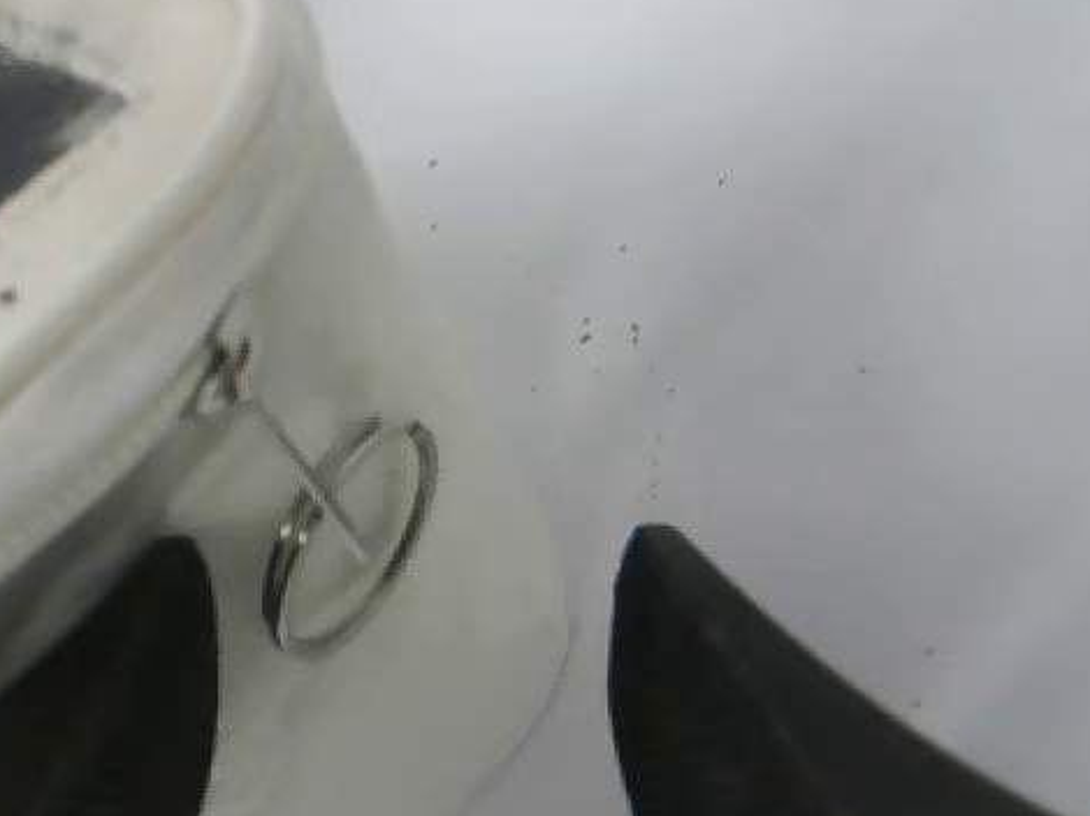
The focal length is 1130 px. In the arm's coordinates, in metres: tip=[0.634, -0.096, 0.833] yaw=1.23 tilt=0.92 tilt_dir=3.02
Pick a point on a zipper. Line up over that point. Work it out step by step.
Zipper: pixel (226, 376)
Where the gripper would land: (552, 758)
Error right in the picture ≈ -0.009 m
Error up in the picture ≈ 0.015 m
Picture right, in the arm's axes = (cos(yaw), sin(yaw)) = (cos(1.23), sin(1.23)) = (0.334, 0.942)
Picture up, in the arm's axes = (-sin(yaw), cos(yaw)) = (-0.942, 0.334)
Move = error right × picture right + error up × picture up = -0.009 × (0.334, 0.942) + 0.015 × (-0.942, 0.334) = (-0.017, -0.003) m
Target = tip + move = (0.634, -0.096) + (-0.017, -0.003) = (0.617, -0.099) m
Distance to move = √((-0.017)² + (-0.003)²) = 0.017 m
Lined up to begin with (within 0.02 m)? 0.017 < 0.02, so yes
